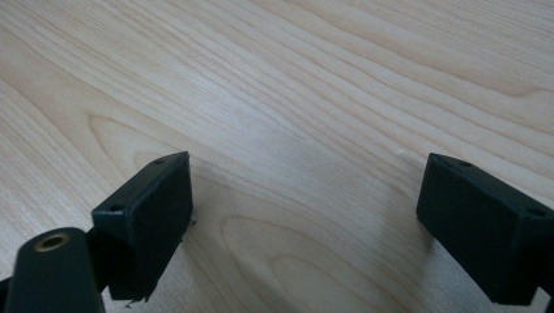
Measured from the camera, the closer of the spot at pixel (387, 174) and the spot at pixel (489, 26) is the spot at pixel (387, 174).
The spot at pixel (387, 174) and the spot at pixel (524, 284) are 5.3 centimeters apart.
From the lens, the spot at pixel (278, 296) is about 8.9 centimeters away.
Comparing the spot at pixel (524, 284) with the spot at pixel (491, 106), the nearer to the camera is the spot at pixel (524, 284).
